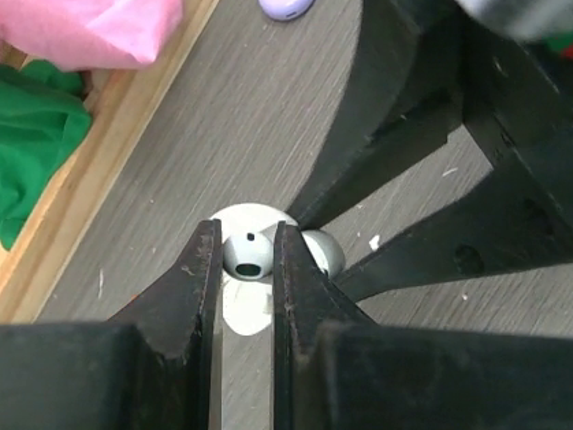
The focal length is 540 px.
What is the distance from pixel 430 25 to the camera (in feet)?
0.33

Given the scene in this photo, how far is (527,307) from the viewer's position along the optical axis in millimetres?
305

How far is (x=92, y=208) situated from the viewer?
0.47 meters

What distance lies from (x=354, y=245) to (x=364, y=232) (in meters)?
0.01

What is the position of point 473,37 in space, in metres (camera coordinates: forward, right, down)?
(0.114, 0.040, -0.038)

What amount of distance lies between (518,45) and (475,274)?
5.6cm

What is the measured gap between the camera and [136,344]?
0.04 meters

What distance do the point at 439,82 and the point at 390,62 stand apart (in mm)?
18

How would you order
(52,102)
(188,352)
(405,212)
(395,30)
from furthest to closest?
1. (52,102)
2. (405,212)
3. (395,30)
4. (188,352)

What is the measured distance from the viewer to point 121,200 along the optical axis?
46.2cm

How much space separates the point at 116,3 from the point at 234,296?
29.2 cm

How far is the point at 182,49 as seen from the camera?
0.46 metres

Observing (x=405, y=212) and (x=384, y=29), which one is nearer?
(x=384, y=29)

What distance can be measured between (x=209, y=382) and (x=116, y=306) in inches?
14.61

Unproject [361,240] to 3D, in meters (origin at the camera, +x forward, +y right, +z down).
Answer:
(0.356, 0.048, 0.016)

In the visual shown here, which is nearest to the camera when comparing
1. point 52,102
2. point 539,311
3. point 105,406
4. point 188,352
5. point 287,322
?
point 105,406

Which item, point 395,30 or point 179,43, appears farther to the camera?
point 179,43

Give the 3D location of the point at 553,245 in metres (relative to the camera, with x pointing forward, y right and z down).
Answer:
(0.100, 0.048, 0.005)

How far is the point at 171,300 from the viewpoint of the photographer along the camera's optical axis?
9.0 centimetres

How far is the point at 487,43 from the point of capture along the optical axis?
10.9 cm

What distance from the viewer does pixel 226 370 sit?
0.38m

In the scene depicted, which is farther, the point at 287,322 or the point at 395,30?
the point at 395,30

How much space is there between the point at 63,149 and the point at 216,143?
12.8cm
